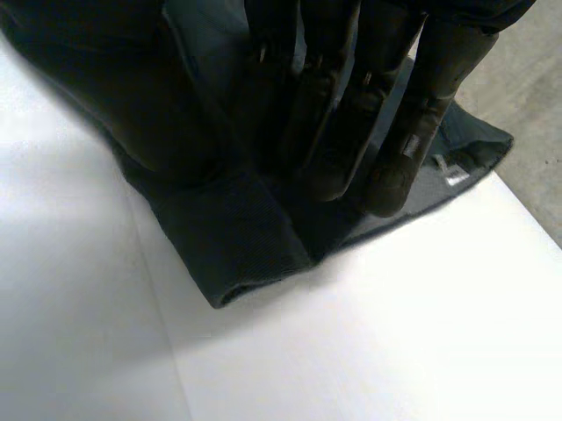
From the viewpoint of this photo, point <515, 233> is 35 cm away.
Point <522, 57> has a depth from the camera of 48 cm.
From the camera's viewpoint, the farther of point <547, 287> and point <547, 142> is point <547, 142>.
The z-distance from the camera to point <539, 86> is 47 cm.
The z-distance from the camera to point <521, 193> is 49 cm.
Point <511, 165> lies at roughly 50 cm from the camera.
